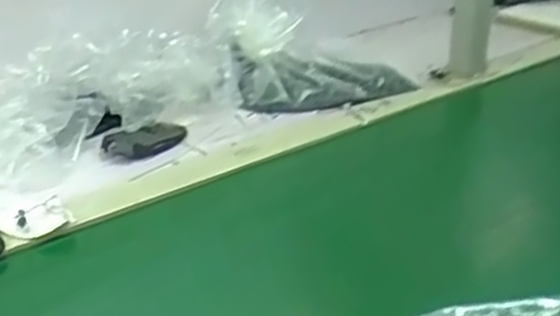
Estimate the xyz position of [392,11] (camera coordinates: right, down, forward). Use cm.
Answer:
(21.3, -27.8, 146.7)

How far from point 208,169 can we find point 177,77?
17.6 cm

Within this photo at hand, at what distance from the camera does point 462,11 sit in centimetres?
116.0

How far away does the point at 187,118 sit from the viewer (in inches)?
39.47

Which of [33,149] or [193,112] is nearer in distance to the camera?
[33,149]

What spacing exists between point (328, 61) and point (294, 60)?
5.0cm

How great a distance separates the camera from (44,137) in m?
0.866

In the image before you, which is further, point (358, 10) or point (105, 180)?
point (358, 10)

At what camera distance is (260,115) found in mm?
1020

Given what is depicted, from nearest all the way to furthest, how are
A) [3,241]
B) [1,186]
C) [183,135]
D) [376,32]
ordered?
[3,241], [1,186], [183,135], [376,32]

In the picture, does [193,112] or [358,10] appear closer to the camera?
[193,112]

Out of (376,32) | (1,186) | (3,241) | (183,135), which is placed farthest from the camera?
(376,32)

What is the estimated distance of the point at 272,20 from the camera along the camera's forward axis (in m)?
1.070

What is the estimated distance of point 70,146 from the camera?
34.66 inches

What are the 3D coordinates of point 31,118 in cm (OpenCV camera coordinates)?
(-28.5, -4.5, 86.8)

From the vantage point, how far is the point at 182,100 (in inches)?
39.70

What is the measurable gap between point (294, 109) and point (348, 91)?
0.078 metres

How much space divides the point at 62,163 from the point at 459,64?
0.598 metres

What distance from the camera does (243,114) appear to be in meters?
1.022

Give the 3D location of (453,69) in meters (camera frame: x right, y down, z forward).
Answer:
(0.256, -0.131, 1.147)

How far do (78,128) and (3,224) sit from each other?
18.9 cm

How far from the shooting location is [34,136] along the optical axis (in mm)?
868
